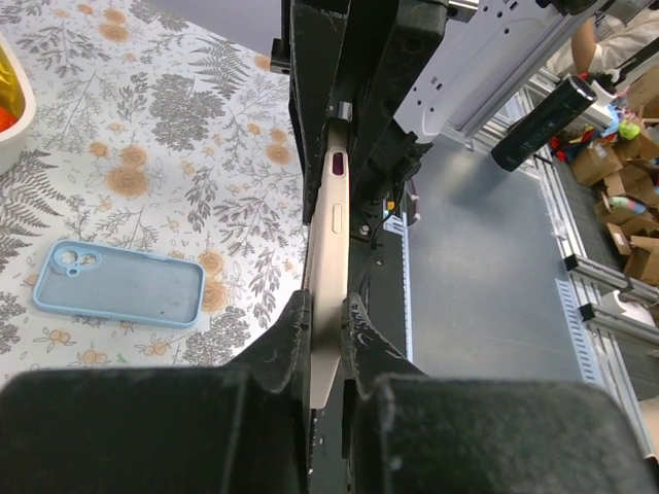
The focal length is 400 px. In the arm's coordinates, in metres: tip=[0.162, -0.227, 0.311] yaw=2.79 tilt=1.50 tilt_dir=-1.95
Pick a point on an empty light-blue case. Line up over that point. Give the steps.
Empty light-blue case: pixel (118, 283)
Where the gripper would land: (325, 302)
Offset right in the image ≈ -0.108 m
Offset up in the image ≈ 0.140 m
Image right, in the arm's axes = (cos(yaw), sin(yaw)) = (cos(2.79), sin(2.79)) = (-0.939, 0.344)
Image up, in the arm's axes = (-sin(yaw), cos(yaw)) = (-0.344, -0.939)
Move = offset right × image right + offset up × image up = -0.108 × (-0.939, 0.344) + 0.140 × (-0.344, -0.939) = (0.053, -0.169) m
New position = tip + move = (0.162, -0.227) + (0.053, -0.169) = (0.215, -0.396) m
Length of the move = √(0.053² + (-0.169)²) = 0.177 m
Lined up before moving (within 0.02 m)? 0.177 ≥ 0.02, so no
